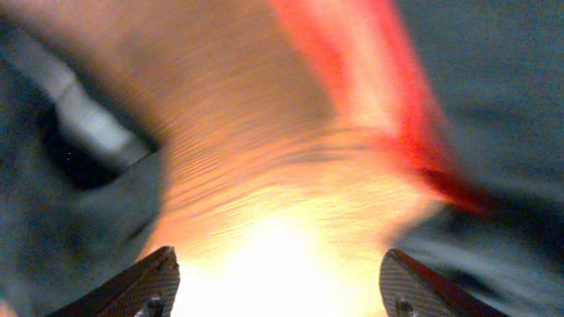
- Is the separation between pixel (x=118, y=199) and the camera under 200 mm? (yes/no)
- no
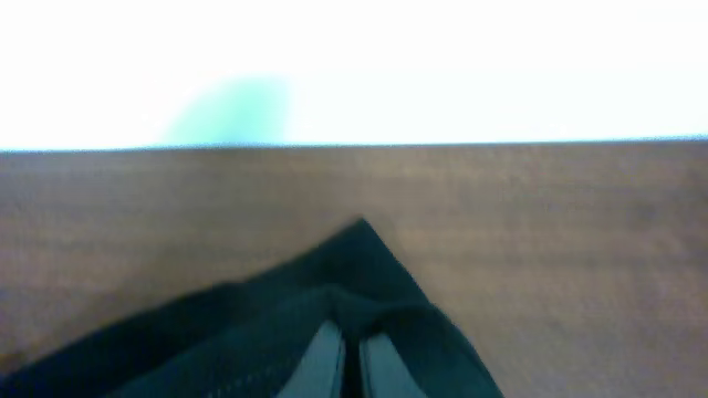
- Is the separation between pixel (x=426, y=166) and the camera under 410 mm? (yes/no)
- yes
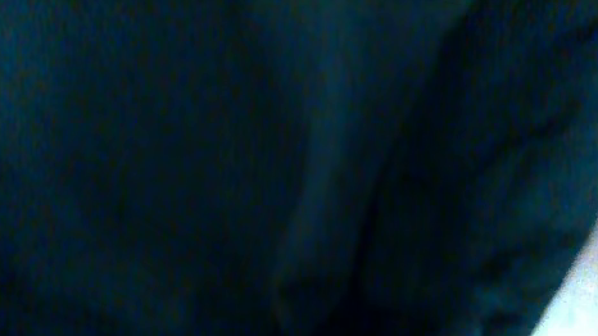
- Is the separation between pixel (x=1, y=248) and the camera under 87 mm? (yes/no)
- no
